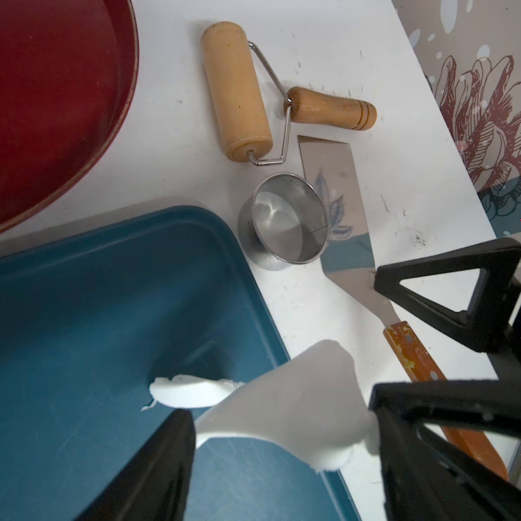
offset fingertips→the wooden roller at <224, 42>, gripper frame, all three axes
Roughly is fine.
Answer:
48 mm left / 123 mm up / 209 mm forward
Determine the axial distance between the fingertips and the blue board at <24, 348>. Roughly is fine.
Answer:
about 55 mm
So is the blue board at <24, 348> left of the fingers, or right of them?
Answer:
left
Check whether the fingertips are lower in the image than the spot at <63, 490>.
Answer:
no
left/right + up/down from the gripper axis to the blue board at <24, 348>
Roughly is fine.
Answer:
139 mm left / 24 mm down
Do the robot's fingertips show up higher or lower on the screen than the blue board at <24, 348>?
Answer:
lower
